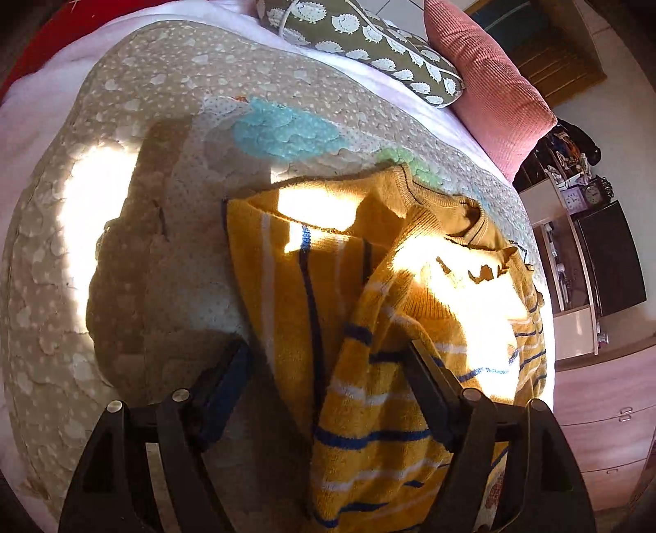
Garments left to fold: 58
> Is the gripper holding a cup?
No, there's no cup.
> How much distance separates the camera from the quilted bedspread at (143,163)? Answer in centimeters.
10.3 centimeters
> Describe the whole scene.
A yellow sweater with dark blue and pale stripes lies on a quilted, patterned cover on a bed, with patches of bright sunlight falling across it. Black gripper fingers reach in from the bottom edge, and there are cushions at the top. On the right, a dark screen, shelves with assorted items and a set of pink drawers can be seen.
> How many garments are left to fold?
There are 58 garments left to fold.
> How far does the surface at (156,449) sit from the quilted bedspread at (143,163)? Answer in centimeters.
14.9 centimeters
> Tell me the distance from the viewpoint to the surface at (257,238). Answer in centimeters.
12.0 centimeters
